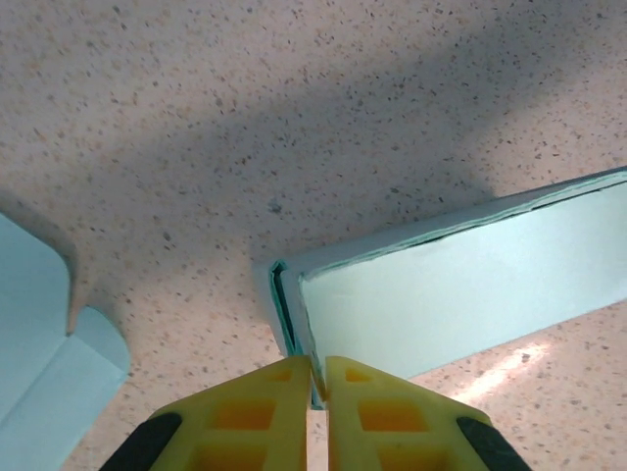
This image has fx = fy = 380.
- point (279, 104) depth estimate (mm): 231
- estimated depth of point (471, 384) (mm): 222
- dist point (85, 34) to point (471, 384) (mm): 309
